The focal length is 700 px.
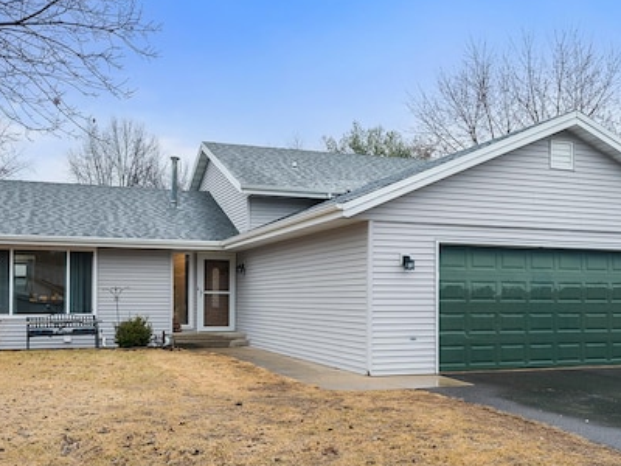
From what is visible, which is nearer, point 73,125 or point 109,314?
point 73,125

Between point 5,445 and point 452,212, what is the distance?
7.46 m

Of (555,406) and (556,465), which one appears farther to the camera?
(555,406)

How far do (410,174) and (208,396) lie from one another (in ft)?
15.3

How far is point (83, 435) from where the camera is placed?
21.7ft

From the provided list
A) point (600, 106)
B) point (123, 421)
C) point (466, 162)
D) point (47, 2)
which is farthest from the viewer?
point (600, 106)

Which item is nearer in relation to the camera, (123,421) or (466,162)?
(123,421)

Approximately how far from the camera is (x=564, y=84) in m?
29.2

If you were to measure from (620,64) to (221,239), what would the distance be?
2025 centimetres

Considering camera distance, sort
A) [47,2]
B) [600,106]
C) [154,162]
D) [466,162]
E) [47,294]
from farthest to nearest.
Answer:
[154,162], [600,106], [47,294], [466,162], [47,2]

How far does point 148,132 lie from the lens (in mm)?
38225

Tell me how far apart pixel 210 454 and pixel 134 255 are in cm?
1104

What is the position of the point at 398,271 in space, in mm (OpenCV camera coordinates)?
(1371, 593, 10963)

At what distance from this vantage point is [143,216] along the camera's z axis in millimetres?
17383

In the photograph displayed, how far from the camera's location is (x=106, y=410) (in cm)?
785

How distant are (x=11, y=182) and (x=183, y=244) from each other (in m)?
5.96

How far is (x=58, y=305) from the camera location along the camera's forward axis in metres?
15.8

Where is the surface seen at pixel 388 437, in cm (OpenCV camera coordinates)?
(72, 188, 651)

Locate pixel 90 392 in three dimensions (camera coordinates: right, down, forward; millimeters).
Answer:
(-2882, 2087, 9267)

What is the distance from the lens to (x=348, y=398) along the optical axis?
28.5ft

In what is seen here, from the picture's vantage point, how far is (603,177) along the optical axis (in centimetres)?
1222

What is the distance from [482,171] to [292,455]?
7.02 metres

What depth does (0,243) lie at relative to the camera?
15.0 meters
